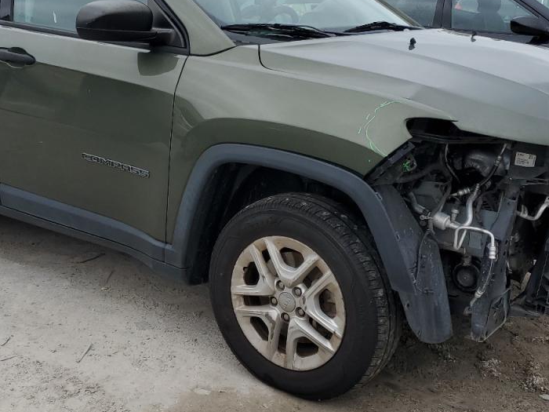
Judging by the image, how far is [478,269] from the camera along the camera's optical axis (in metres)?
2.91

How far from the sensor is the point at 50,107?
361cm

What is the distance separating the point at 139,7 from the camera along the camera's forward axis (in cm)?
314

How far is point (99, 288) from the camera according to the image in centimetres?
417

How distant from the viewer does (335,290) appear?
9.71ft

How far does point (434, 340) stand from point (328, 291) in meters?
0.41

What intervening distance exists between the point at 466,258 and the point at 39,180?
2.02 meters

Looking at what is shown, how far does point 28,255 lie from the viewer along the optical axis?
456 cm

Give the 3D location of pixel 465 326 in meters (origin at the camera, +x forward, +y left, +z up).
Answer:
(3.31, -0.76, -0.48)

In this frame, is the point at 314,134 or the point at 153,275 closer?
the point at 314,134

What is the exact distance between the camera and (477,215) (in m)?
2.86

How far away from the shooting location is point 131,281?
14.0 feet

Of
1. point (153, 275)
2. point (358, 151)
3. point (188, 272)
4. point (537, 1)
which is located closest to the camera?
point (358, 151)

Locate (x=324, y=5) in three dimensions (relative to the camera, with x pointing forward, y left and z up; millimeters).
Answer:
(3806, -238, 954)

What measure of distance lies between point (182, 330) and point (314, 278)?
97 centimetres

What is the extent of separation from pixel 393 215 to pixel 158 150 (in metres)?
1.04

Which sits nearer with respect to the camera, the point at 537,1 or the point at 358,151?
the point at 358,151

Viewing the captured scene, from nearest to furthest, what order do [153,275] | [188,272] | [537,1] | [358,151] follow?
[358,151]
[188,272]
[153,275]
[537,1]

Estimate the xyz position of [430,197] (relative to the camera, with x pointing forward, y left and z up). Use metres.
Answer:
(2.89, -0.55, 0.03)

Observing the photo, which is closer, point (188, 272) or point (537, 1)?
point (188, 272)

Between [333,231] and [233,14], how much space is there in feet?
3.62

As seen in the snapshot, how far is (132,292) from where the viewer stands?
414 cm

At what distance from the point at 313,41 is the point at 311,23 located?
1.03 ft
